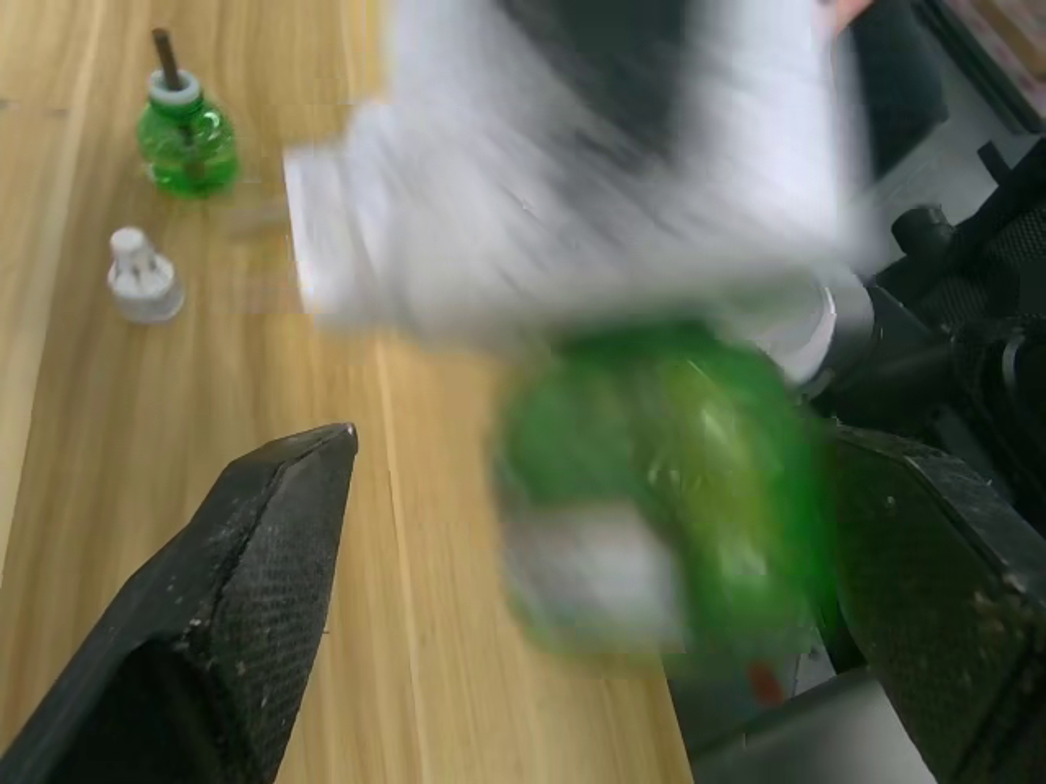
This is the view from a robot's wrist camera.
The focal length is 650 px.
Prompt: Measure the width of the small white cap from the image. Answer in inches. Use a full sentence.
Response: The width across the small white cap works out to 1.1 inches.

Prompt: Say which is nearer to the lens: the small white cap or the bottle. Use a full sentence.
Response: Of the small white cap and the bottle, the camera is closer to the bottle.

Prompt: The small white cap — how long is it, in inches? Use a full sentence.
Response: The actual length of the small white cap is close to 1.8 inches.

